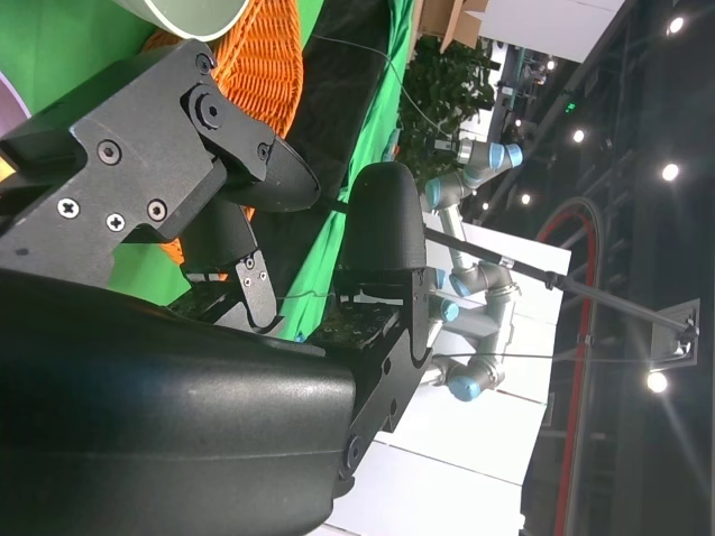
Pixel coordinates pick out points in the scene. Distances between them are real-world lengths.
### How far does pixel (x=544, y=331) sit from pixel (x=409, y=433)?
0.82 meters

### Say the depth of pixel (x=537, y=472).
4.36 meters

### I need to know: is pixel (x=424, y=49) over 6 meters from the camera?
nope

